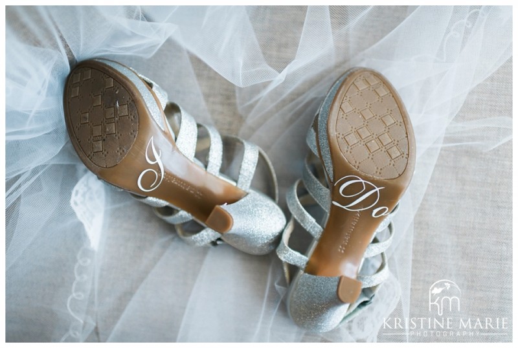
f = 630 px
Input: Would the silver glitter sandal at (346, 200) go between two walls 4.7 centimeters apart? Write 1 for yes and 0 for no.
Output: 0
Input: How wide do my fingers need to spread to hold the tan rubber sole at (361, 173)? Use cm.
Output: Roughly 7.6 centimeters.
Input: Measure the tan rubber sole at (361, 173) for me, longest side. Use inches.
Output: Roughly 7.4 inches.
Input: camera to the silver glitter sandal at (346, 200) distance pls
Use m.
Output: Roughly 0.519 meters.
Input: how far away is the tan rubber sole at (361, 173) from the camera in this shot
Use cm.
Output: Roughly 50.8 centimeters.
